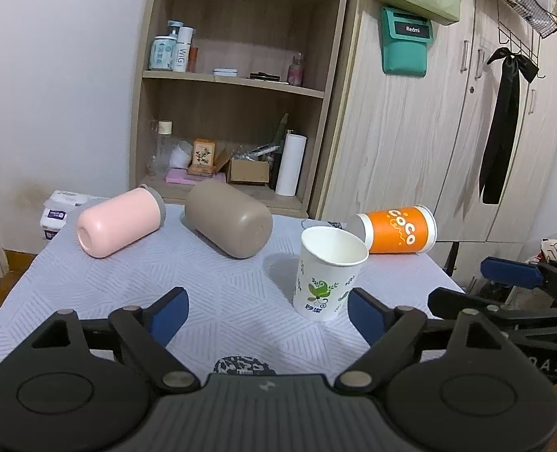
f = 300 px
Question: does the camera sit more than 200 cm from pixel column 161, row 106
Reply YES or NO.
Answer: NO.

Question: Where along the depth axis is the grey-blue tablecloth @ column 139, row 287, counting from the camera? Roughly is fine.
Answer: Somewhere near 27 cm.

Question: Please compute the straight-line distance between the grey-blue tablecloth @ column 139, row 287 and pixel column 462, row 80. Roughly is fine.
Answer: Best guess: 90 cm.

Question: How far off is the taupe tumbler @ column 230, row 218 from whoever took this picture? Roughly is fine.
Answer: I'd estimate 34 cm.

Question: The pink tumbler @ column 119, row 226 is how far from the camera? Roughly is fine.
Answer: Looks like 30 cm.

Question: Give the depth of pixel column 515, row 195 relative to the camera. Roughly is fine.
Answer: That's 91 cm.

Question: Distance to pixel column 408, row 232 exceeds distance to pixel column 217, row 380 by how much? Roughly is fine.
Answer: Depth difference is 37 cm.

